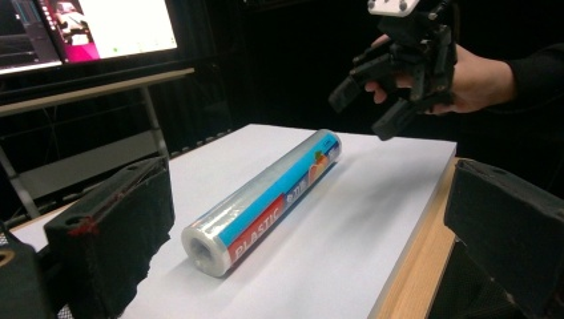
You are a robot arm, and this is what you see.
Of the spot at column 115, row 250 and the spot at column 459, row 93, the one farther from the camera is the spot at column 459, row 93.
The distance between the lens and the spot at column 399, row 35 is 30.0cm.
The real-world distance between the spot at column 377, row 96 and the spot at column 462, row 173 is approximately 29.6cm.
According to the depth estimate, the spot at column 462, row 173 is 8.7cm from the camera.
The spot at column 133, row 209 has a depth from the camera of 7.4cm.
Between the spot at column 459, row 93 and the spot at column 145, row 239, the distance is 37.1cm.
